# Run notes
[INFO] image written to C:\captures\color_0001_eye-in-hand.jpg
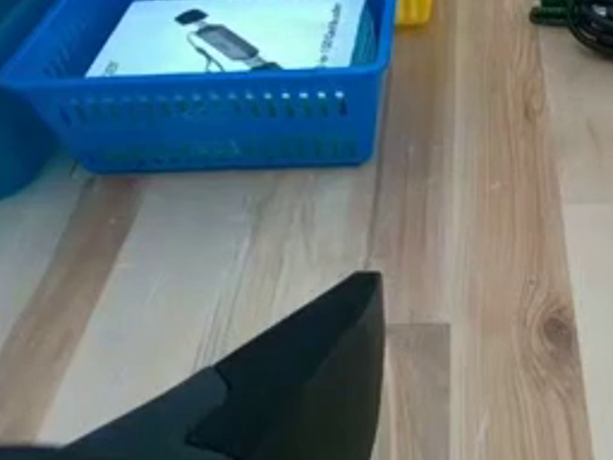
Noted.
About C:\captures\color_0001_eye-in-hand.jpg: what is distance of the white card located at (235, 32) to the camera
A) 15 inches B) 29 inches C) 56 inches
A
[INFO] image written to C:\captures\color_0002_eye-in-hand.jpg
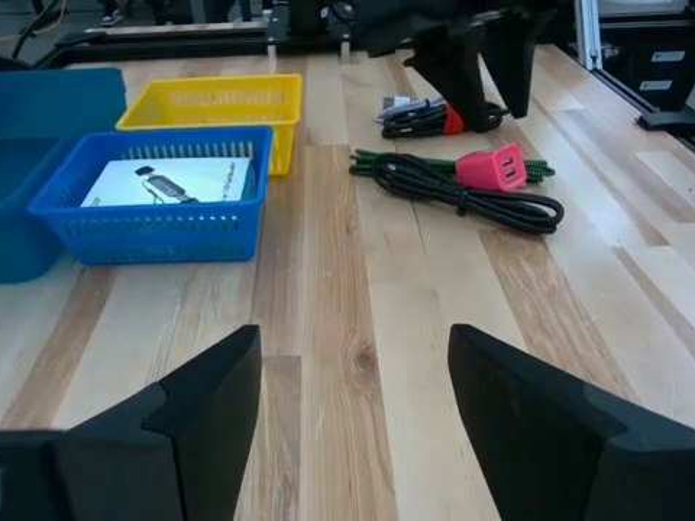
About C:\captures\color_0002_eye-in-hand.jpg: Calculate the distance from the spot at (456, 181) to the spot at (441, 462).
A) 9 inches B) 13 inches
A
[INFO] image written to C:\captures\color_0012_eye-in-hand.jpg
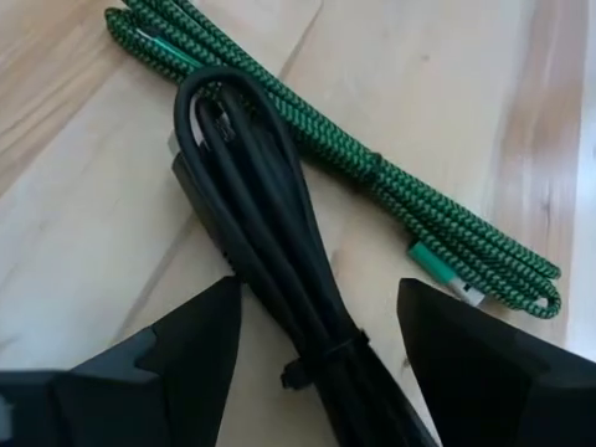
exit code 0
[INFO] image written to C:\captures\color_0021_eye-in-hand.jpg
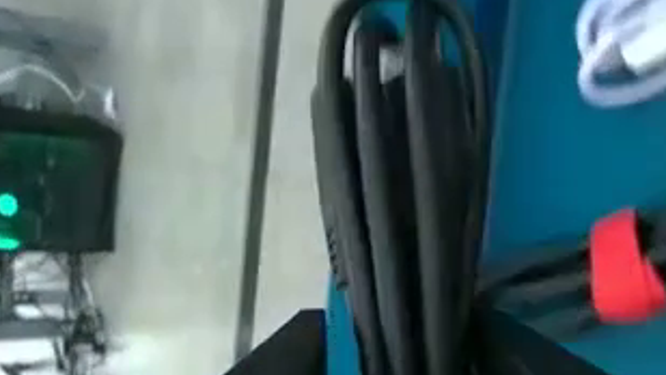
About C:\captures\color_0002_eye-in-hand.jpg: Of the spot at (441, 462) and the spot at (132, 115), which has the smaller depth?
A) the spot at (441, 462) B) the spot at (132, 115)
A
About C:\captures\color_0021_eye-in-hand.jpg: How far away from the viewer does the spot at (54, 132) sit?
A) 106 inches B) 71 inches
A
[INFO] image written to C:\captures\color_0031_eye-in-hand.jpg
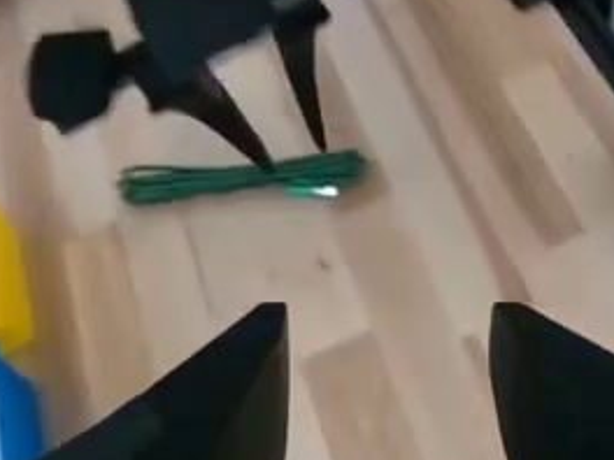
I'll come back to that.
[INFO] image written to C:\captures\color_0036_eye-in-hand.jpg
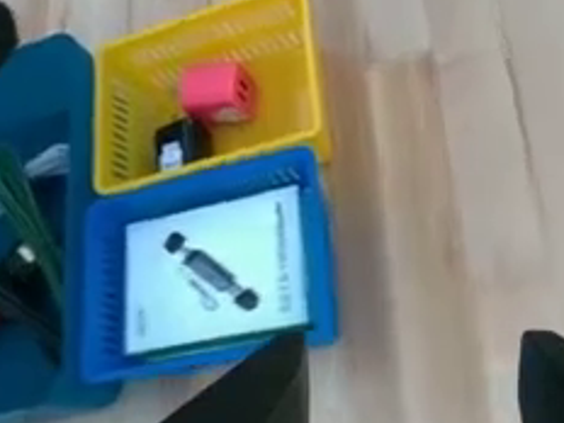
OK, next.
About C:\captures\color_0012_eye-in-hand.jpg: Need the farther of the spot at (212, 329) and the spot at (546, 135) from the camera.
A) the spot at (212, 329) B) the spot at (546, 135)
B
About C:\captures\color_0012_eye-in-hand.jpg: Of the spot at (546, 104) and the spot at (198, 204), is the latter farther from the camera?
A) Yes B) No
B
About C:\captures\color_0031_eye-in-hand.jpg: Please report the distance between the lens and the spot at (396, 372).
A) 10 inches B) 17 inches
B
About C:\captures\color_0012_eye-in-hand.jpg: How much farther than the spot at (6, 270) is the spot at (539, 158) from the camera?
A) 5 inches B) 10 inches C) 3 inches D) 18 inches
C
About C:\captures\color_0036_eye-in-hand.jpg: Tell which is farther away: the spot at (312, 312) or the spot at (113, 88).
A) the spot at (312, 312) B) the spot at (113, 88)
B
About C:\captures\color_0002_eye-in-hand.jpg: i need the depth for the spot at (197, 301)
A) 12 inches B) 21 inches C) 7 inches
A
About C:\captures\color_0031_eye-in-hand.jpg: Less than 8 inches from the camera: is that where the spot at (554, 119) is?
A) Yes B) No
B
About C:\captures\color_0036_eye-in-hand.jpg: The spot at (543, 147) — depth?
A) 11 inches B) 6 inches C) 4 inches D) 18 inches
D
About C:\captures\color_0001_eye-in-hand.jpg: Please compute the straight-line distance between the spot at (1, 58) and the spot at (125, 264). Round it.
4 inches
